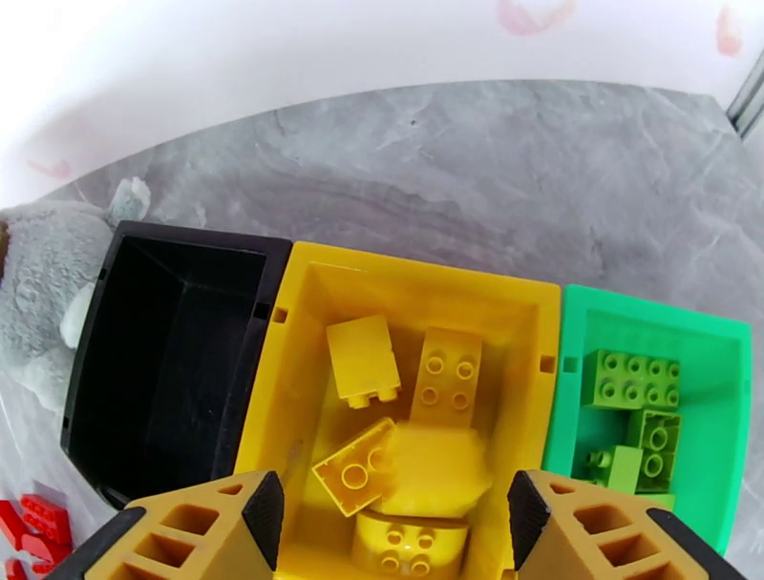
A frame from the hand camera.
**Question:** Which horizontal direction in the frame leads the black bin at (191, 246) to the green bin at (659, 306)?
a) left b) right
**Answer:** b)

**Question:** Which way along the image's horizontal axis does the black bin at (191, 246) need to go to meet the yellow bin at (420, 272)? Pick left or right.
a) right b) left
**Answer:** a)

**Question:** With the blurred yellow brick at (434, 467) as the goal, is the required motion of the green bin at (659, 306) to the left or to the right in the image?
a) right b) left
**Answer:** b)

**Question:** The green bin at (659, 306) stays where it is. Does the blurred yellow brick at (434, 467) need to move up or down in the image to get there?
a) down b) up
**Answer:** b)

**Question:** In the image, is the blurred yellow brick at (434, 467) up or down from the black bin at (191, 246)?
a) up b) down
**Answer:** b)

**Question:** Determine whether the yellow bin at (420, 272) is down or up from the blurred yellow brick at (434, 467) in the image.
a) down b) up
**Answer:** b)

